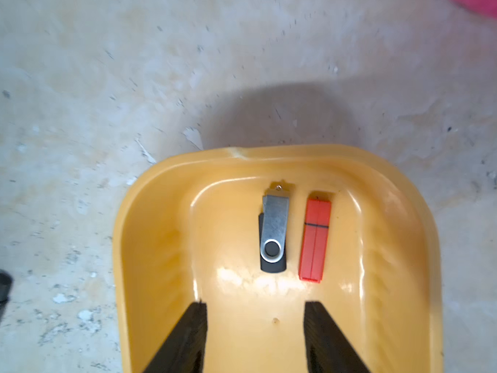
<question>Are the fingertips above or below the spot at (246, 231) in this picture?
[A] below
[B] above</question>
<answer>A</answer>
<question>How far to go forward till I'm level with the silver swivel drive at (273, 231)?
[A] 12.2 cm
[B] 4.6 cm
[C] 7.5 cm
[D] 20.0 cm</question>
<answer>C</answer>
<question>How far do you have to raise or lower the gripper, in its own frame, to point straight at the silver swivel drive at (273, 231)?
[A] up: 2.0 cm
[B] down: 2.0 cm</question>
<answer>B</answer>
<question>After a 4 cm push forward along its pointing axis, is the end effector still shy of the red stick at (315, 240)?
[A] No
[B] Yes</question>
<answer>B</answer>
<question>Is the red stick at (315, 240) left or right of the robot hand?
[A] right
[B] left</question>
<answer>A</answer>
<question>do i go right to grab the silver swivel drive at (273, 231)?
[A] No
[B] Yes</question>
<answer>B</answer>
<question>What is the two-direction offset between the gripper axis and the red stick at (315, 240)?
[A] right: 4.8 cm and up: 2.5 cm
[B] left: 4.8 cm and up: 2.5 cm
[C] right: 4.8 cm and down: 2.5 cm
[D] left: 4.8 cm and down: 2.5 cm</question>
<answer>C</answer>
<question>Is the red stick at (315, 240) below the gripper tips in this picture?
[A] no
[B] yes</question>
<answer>A</answer>
